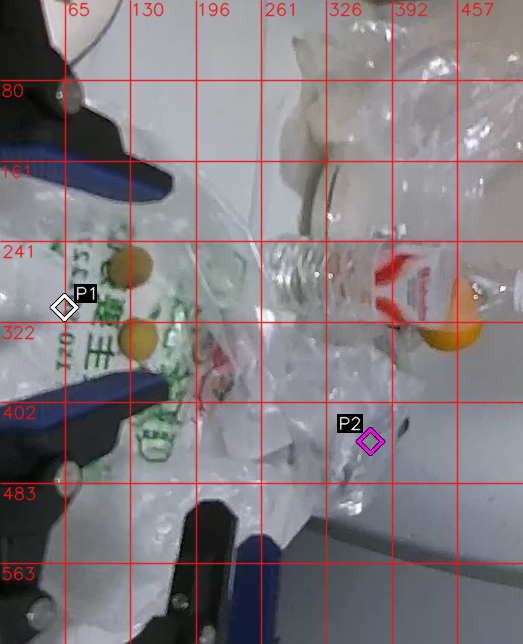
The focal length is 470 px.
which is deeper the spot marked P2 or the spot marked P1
The spot marked P2.
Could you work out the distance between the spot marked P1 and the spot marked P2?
Roughly 0.225m.
